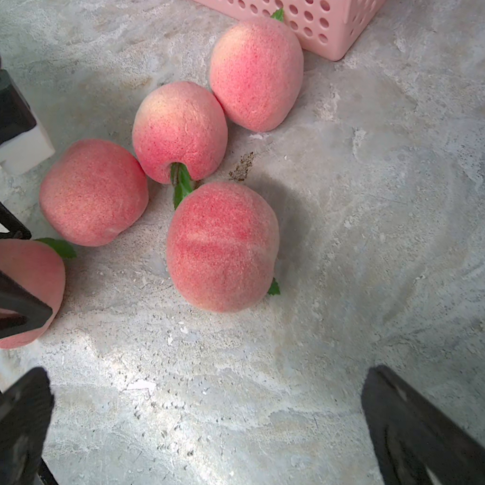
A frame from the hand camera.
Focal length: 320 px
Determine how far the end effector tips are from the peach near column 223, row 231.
around 0.095 metres

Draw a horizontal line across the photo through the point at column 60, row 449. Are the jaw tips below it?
no

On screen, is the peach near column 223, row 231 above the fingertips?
yes

